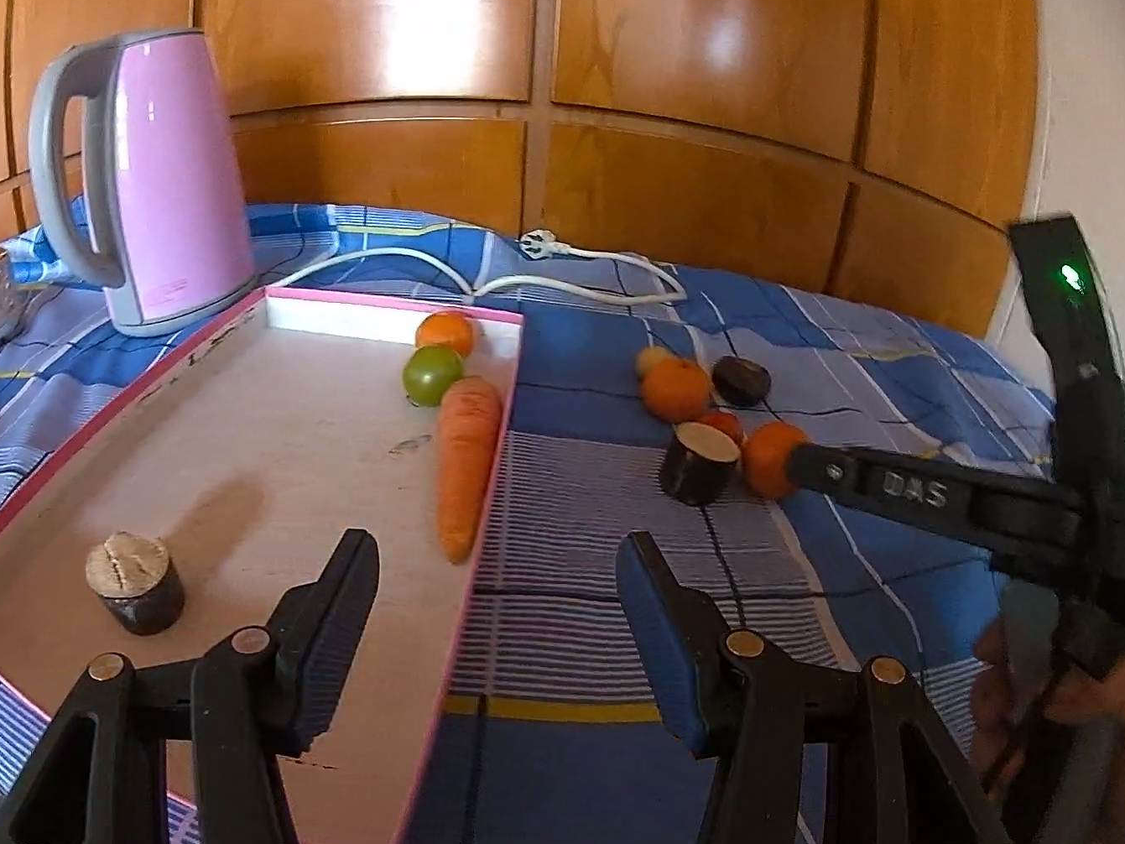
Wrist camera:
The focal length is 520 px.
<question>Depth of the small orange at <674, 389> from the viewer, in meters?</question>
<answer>It's about 0.278 m away.</answer>
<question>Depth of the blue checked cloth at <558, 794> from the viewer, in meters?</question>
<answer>It's about 0.114 m away.</answer>
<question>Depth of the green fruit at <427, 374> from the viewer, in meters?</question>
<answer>It's about 0.261 m away.</answer>
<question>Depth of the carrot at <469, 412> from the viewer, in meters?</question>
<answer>It's about 0.226 m away.</answer>
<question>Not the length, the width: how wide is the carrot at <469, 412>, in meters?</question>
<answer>Looks like 0.021 m.</answer>
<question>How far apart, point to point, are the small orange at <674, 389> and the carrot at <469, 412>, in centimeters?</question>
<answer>About 12.4 cm.</answer>
